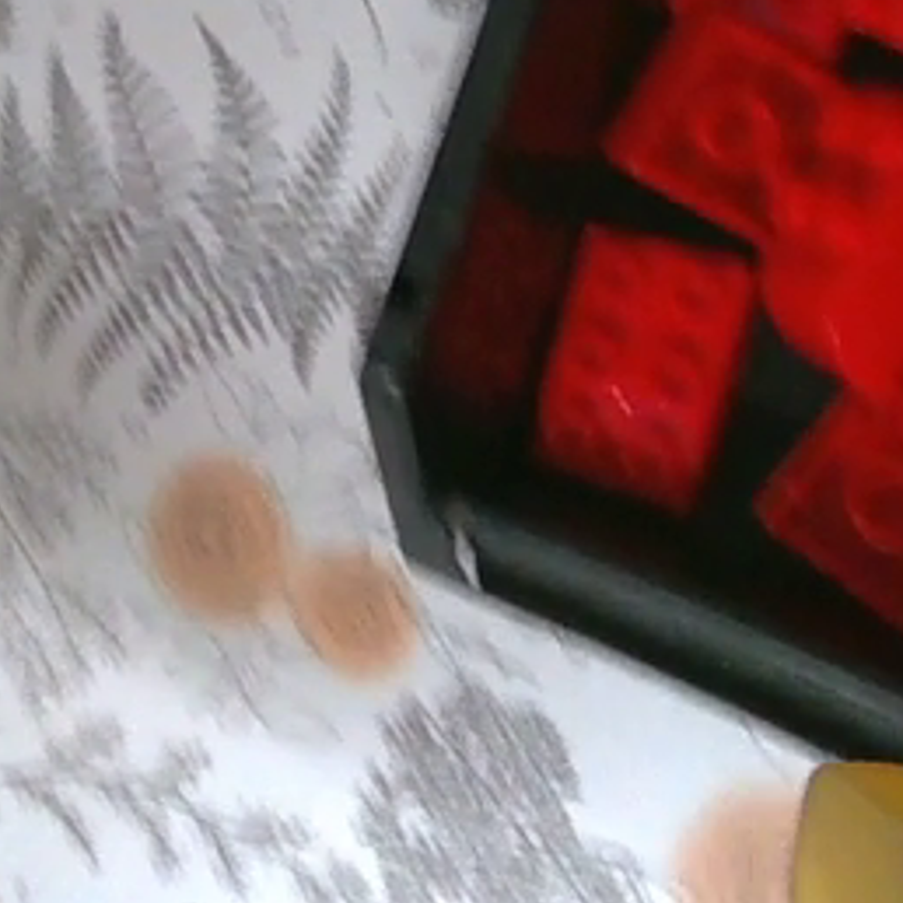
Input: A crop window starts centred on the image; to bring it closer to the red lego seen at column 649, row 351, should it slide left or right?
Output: Right.
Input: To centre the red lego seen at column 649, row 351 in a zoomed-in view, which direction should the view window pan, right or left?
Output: Right.
